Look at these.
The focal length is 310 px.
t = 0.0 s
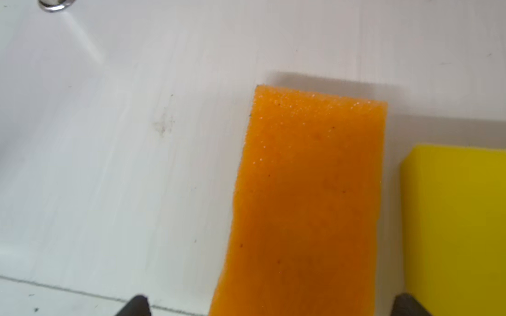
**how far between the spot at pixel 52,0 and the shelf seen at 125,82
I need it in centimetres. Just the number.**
9.2

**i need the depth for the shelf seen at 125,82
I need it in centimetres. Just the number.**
20.5

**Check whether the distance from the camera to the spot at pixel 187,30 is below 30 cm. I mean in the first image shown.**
Yes

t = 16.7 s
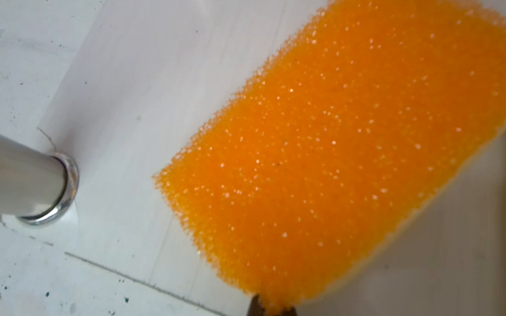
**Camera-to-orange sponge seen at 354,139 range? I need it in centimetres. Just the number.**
9.9

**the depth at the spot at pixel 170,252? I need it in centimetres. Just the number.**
12.9

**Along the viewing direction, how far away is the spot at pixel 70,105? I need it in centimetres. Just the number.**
15.7

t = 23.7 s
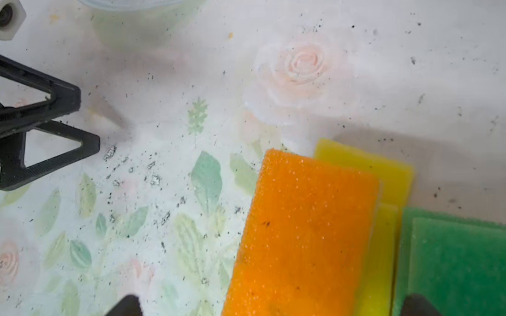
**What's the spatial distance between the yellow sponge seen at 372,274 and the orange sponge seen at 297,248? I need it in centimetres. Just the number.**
4.4

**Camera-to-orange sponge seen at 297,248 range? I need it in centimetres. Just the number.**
16.7

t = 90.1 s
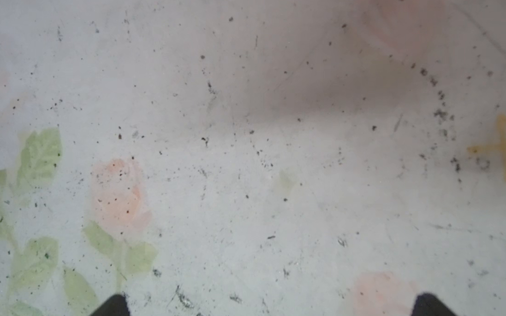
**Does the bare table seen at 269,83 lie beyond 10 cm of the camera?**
Yes

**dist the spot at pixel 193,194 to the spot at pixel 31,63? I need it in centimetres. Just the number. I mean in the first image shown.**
15.1

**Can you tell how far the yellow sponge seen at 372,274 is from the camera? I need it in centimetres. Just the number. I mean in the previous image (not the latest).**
17.0

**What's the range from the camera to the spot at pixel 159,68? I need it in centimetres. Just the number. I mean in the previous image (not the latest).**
33.2

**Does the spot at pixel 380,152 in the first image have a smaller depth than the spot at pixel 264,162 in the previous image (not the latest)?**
Yes

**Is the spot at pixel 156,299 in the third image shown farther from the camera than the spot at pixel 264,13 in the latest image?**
Yes

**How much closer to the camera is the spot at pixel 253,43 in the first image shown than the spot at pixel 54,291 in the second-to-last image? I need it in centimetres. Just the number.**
11.8

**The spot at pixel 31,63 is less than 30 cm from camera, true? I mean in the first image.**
Yes

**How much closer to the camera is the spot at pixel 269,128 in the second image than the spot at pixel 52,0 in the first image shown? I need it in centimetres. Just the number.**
11.6

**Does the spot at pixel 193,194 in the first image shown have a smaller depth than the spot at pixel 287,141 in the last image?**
No

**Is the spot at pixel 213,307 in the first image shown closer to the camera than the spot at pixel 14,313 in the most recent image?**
Yes

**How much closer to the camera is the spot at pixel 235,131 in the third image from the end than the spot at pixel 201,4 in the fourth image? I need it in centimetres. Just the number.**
3.5

